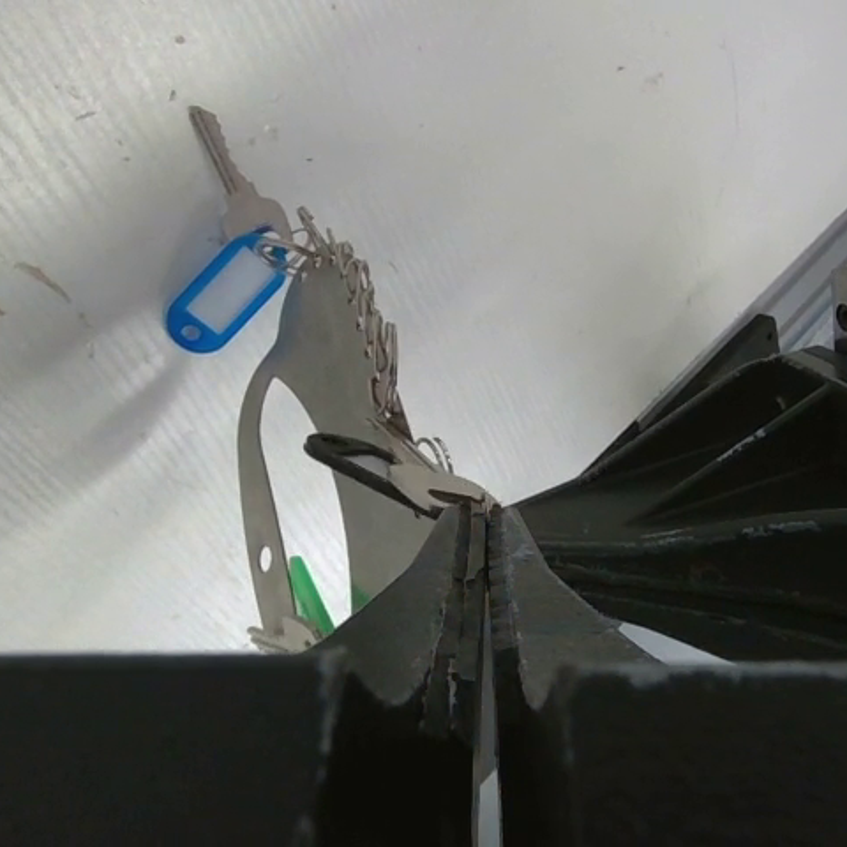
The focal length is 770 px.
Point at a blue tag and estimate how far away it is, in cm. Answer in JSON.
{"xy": [239, 281], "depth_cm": 27.3}
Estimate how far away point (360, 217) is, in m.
0.300
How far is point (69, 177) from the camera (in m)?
0.231
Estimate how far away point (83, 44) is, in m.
0.224
